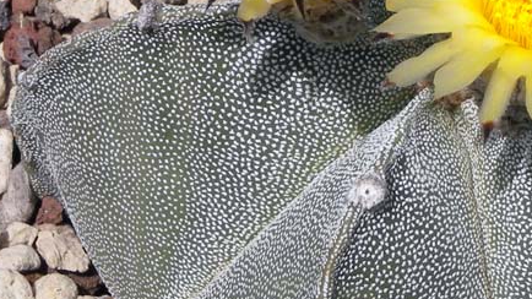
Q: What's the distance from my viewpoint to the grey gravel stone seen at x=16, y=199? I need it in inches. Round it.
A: 13 in
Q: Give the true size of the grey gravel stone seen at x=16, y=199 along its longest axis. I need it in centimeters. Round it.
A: 1 cm
